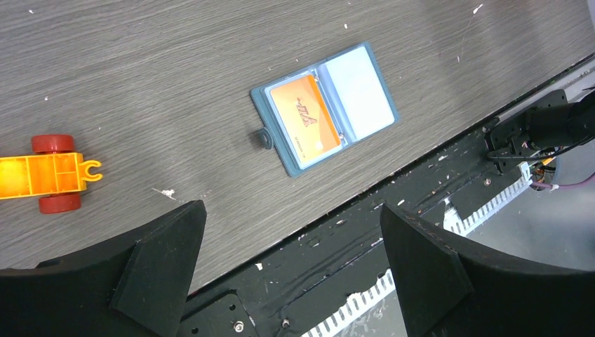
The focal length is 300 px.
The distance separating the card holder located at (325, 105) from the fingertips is 21 cm.
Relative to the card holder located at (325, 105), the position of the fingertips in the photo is lower.
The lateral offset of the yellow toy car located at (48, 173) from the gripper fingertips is 19 cm left.
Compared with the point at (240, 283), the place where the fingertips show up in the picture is higher.
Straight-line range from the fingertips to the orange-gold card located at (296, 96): 20 cm.
